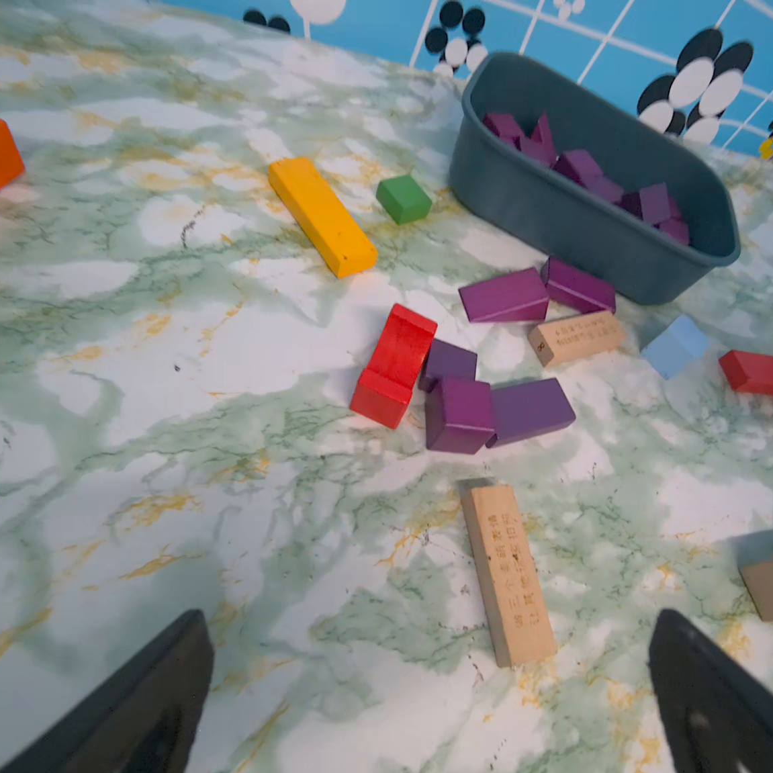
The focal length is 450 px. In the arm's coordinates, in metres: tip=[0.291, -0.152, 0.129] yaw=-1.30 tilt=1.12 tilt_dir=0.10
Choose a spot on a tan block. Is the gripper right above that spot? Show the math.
Tan block: pixel (522, 636)
Spot straight below the gripper: (328, 676)
Gap right in the picture: about 0.083 m
Gap up in the picture: about 0.015 m
Picture right, in the arm's axes = (cos(yaw), sin(yaw)) = (cos(-1.30), sin(-1.30)) = (0.267, -0.964)
Picture up, in the arm's axes = (-sin(yaw), cos(yaw)) = (0.964, 0.267)
Move = gap right * picture right + gap up * picture up = 0.083 * (0.267, -0.964) + 0.015 * (0.964, 0.267) = (0.037, -0.076) m
New position = tip + move = (0.291, -0.152) + (0.037, -0.076) = (0.328, -0.228) m
Length of the move = sqrt(0.037^2 + (-0.076)^2) = 0.085 m
Lined up (within 0.02 m)? 0.085 >= 0.02, so no
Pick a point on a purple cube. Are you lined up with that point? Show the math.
Purple cube: pixel (460, 401)
Spot straight below the gripper: (328, 676)
Gap right in the picture: about 0.051 m
Gap up in the picture: about 0.117 m
Picture right, in the arm's axes = (cos(yaw), sin(yaw)) = (cos(-1.30), sin(-1.30)) = (0.267, -0.964)
Picture up, in the arm's axes = (-sin(yaw), cos(yaw)) = (0.964, 0.267)
Move = gap right * picture right + gap up * picture up = 0.051 * (0.267, -0.964) + 0.117 * (0.964, 0.267) = (0.126, -0.018) m
New position = tip + move = (0.291, -0.152) + (0.126, -0.018) = (0.417, -0.170) m
Length of the move = sqrt(0.126^2 + (-0.018)^2) = 0.127 m
Lined up (within 0.02 m)? 0.127 >= 0.02, so no
